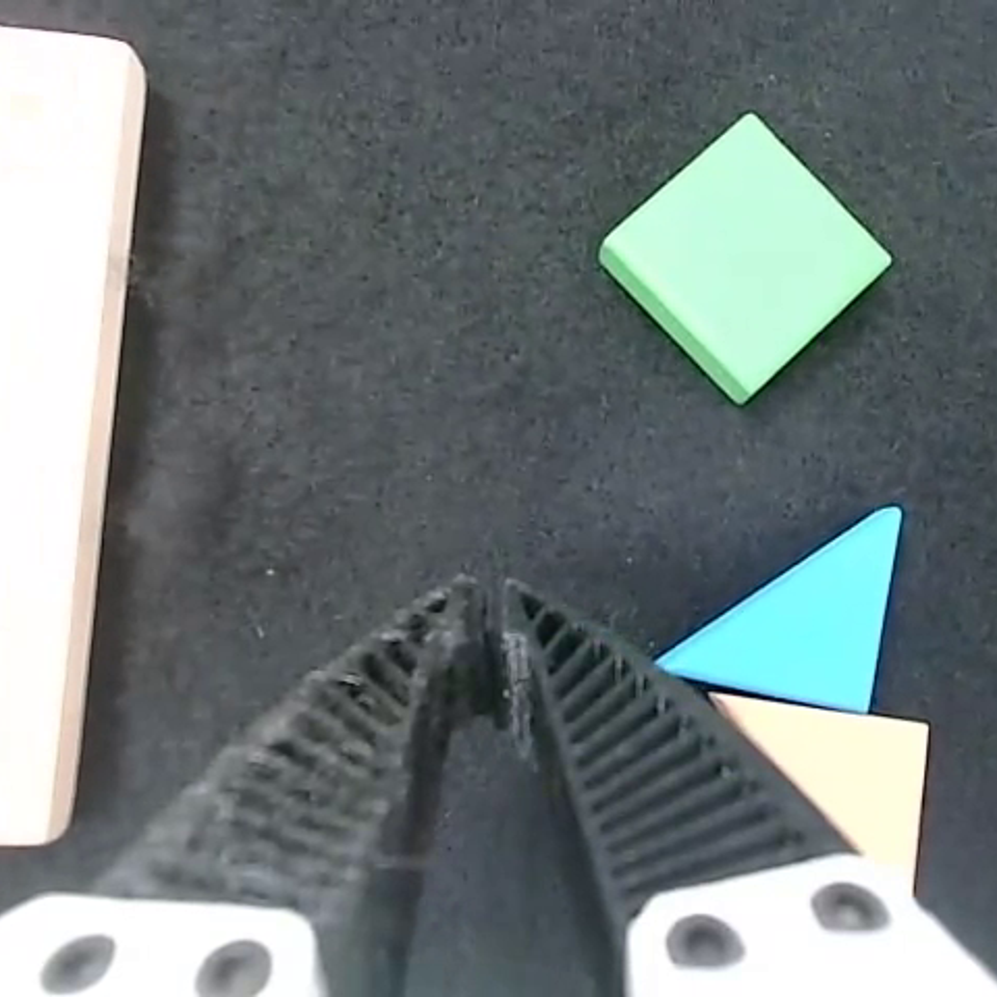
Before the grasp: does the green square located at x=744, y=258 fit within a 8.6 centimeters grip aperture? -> yes
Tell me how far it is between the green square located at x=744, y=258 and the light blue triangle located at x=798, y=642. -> about 6.4 centimeters
